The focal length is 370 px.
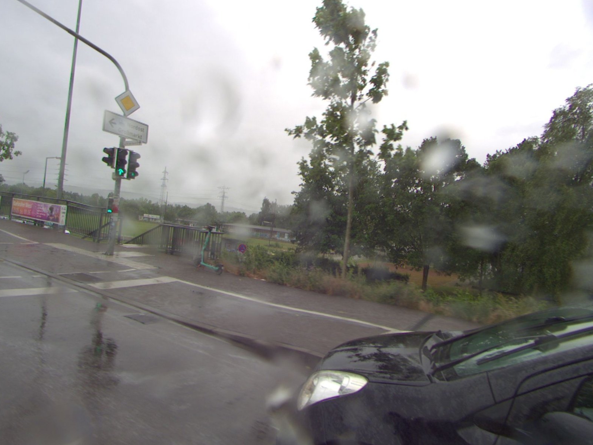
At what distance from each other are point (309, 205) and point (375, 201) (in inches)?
249

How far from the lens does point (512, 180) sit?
33178mm

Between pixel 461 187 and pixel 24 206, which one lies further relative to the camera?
pixel 461 187

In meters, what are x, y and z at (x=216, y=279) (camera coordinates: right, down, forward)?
(-2.02, 1.39, 9.22)

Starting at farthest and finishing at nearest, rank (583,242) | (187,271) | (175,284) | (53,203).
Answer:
1. (583,242)
2. (53,203)
3. (187,271)
4. (175,284)

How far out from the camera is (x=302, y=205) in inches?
1439

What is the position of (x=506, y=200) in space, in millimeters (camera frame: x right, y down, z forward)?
(18100, -1800, 32452)

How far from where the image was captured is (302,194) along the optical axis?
37.8m

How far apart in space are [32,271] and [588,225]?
103 feet

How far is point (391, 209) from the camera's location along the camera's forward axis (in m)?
32.8

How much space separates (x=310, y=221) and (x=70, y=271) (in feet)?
99.9

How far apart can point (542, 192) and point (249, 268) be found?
24365mm

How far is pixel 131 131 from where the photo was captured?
1133cm

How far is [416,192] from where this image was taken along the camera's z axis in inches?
1439

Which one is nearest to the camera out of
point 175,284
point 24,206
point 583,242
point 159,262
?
point 175,284

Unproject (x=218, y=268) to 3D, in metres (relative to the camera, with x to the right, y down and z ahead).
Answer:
(-2.09, 1.20, 9.74)

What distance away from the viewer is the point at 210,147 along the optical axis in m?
12.3

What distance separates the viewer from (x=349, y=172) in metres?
10.0

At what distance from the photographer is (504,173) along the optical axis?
34.4m

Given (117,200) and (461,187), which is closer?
(117,200)

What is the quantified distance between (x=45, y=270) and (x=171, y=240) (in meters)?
8.04

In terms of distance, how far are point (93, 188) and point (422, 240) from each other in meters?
29.4

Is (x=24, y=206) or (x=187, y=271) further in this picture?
(x=24, y=206)
